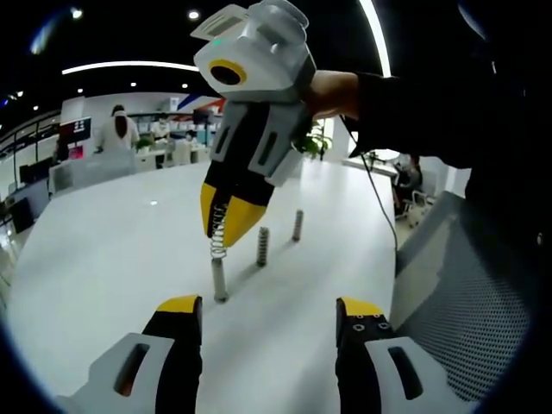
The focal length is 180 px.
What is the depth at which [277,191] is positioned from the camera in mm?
630

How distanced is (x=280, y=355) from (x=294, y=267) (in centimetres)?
14.2

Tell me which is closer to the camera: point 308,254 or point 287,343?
point 287,343

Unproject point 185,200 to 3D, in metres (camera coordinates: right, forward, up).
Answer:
(-0.259, 0.483, 0.037)

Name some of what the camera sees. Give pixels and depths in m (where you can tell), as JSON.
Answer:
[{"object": "bare pin", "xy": [221, 280], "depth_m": 0.176}, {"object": "white table", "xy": [103, 250]}]

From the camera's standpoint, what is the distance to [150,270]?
0.21 m

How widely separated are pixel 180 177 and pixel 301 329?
81.9 cm

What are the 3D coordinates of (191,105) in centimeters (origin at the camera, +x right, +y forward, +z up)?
(-221.7, 387.8, 285.8)

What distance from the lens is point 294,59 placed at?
0.289ft

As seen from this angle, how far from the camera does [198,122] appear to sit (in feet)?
10.28

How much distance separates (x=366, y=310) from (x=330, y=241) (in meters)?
0.26

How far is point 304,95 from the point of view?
120 millimetres

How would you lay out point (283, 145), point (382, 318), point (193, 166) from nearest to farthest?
point (382, 318), point (283, 145), point (193, 166)

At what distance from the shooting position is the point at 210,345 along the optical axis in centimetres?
13.2

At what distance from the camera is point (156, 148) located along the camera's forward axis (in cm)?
250.0

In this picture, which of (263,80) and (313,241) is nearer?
(263,80)

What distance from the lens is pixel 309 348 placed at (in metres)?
0.14

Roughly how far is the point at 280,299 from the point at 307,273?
0.07 meters
